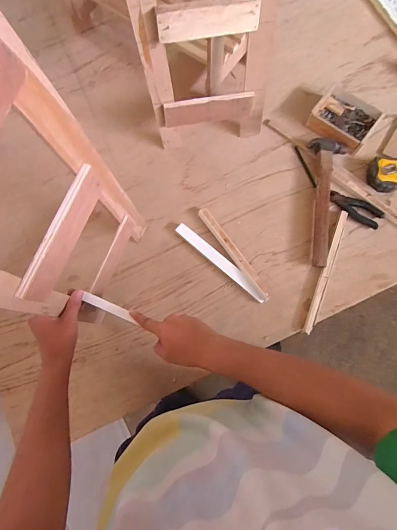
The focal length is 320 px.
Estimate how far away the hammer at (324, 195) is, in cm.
71.8
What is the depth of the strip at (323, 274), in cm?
69.9
